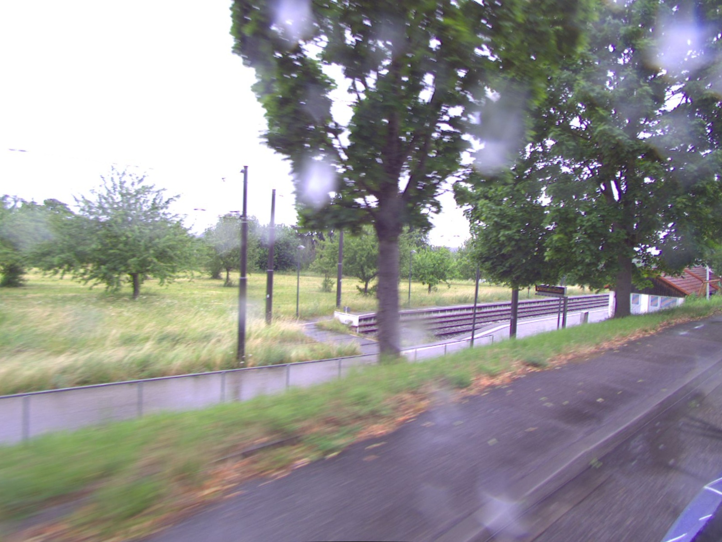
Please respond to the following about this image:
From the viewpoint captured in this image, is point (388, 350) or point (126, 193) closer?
point (388, 350)

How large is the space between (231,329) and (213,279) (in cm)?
4101

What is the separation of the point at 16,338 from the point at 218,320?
808cm

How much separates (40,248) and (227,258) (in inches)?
943

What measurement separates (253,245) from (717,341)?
48.0 meters

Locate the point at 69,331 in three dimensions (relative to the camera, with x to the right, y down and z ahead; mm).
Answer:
(-11927, 2380, 18320)

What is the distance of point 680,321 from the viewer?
10.3m

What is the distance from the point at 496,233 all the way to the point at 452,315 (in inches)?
912

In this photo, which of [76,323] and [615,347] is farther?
[76,323]

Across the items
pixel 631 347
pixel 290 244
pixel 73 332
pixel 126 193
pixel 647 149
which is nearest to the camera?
pixel 631 347

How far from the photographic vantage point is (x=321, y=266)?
48467 mm

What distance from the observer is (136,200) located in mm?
24397

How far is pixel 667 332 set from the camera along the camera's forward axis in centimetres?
889

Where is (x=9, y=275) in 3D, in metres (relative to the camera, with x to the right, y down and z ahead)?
(-28.92, 0.38, 36.77)

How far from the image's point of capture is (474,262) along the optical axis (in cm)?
1501

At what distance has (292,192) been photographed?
719 centimetres

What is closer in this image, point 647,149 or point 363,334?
point 647,149

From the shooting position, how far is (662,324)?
9.57 meters

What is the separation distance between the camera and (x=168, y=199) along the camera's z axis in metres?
26.7

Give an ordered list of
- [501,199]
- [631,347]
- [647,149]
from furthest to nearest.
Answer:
[501,199]
[647,149]
[631,347]

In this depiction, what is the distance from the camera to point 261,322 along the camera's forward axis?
78.4 ft

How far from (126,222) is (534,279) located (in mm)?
20951

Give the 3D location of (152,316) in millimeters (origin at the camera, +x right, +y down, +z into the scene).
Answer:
(-10102, 2103, 21676)
